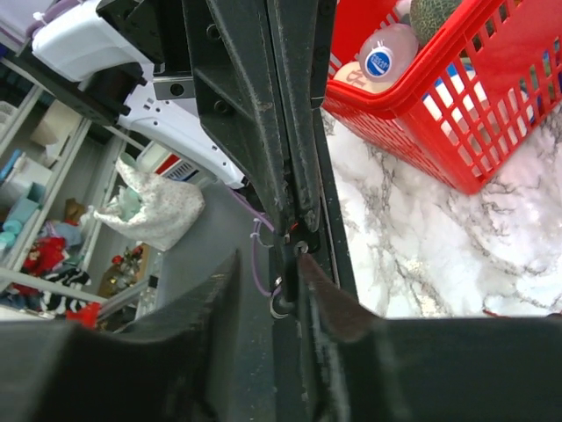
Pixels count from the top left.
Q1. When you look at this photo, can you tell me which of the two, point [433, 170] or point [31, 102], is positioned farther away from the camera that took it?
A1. point [31, 102]

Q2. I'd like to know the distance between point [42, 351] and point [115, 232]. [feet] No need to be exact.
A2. 9

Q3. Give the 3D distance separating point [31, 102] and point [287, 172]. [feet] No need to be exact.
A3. 9

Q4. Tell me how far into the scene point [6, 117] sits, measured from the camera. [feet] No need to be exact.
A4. 7

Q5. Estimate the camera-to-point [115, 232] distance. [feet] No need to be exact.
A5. 8

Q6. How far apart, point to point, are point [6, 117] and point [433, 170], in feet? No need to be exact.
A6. 9

